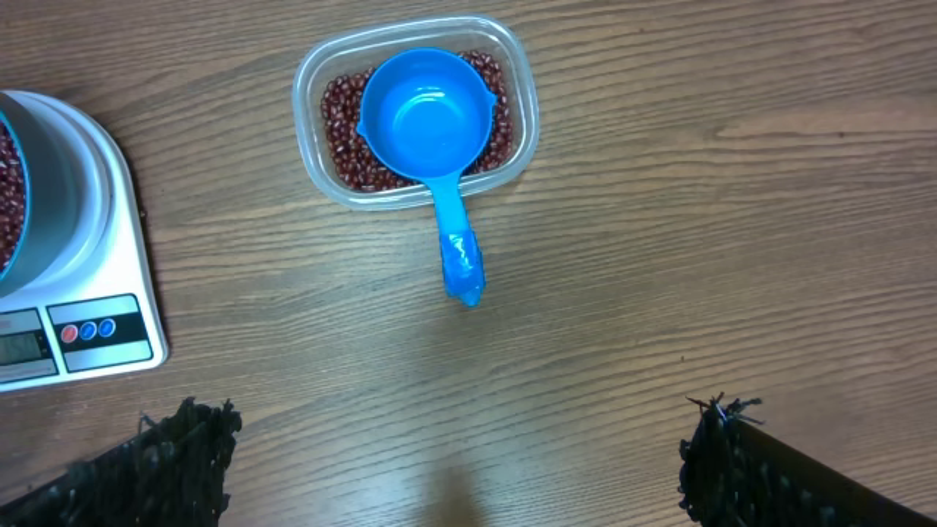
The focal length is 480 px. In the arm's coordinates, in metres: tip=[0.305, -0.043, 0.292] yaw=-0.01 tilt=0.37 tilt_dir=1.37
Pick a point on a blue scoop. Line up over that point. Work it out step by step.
Blue scoop: pixel (428, 101)
Going straight down, the gripper lands at: (438, 280)
Offset right in the picture ≈ -0.009 m
Offset up in the picture ≈ 0.136 m
Picture right, in the arm's axes = (cos(yaw), sin(yaw)) = (cos(-0.01), sin(-0.01)) = (1.000, -0.010)
Picture up, in the arm's axes = (-sin(yaw), cos(yaw)) = (0.010, 1.000)
Move = offset right * picture right + offset up * picture up = -0.009 * (1.000, -0.010) + 0.136 * (0.010, 1.000) = (-0.008, 0.136) m
Target = tip + move = (0.305, -0.043) + (-0.008, 0.136) = (0.297, 0.093) m
Length of the move = sqrt((-0.008)^2 + 0.136^2) = 0.136 m
Lined up before moving (within 0.02 m)? 0.136 >= 0.02, so no
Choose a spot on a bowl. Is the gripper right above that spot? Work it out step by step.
Bowl: pixel (353, 51)
Going straight down, the gripper lands at: (438, 280)
Offset right in the picture ≈ -0.060 m
Offset up in the picture ≈ 0.160 m
Picture right, in the arm's axes = (cos(yaw), sin(yaw)) = (cos(-0.01), sin(-0.01)) = (1.000, -0.010)
Picture up, in the arm's axes = (-sin(yaw), cos(yaw)) = (0.010, 1.000)
Move = offset right * picture right + offset up * picture up = -0.060 * (1.000, -0.010) + 0.160 * (0.010, 1.000) = (-0.058, 0.161) m
Target = tip + move = (0.305, -0.043) + (-0.058, 0.161) = (0.247, 0.118) m
Length of the move = sqrt((-0.058)^2 + 0.161^2) = 0.171 m
Lined up (within 0.02 m)? 0.171 >= 0.02, so no
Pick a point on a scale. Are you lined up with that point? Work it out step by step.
Scale: pixel (79, 316)
Going straight down, the gripper lands at: (438, 280)
Offset right in the picture ≈ -0.277 m
Offset up in the picture ≈ -0.028 m
Picture right, in the arm's axes = (cos(yaw), sin(yaw)) = (cos(-0.01), sin(-0.01)) = (1.000, -0.010)
Picture up, in the arm's axes = (-sin(yaw), cos(yaw)) = (0.010, 1.000)
Move = offset right * picture right + offset up * picture up = -0.277 * (1.000, -0.010) + (-0.028) * (0.010, 1.000) = (-0.277, -0.025) m
Target = tip + move = (0.305, -0.043) + (-0.277, -0.025) = (0.028, -0.068) m
Length of the move = sqrt((-0.277)^2 + (-0.025)^2) = 0.278 m
Lined up (within 0.02 m)? 0.278 >= 0.02, so no
